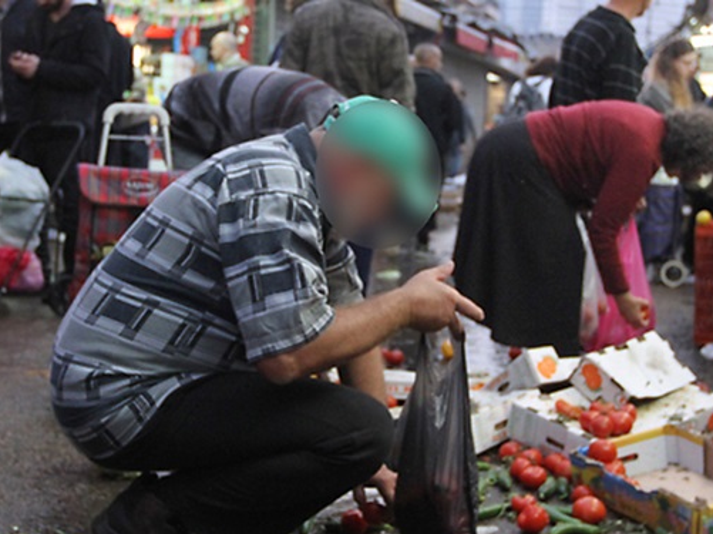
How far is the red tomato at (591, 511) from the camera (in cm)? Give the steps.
Endpoints: (571, 510), (607, 510)
Actual span ≈ 11.8 cm
Span in pixels = 607 − 571 = 36 px
Focal length ≈ 1160 px
Distance from the camera = focal length × actual span ÷ span in pixels = 1160 × 11.8 ÷ 36 = 380.2 cm
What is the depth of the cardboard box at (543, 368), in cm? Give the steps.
Endpoints: (506, 371), (579, 362)
Actual span ≈ 31.3 cm
Span in pixels = √((579 − 506)² + (371 − 362)²) = 74 px
Distance from the camera = focal length × actual span ÷ span in pixels = 1160 × 31.3 ÷ 74 = 490.6 cm
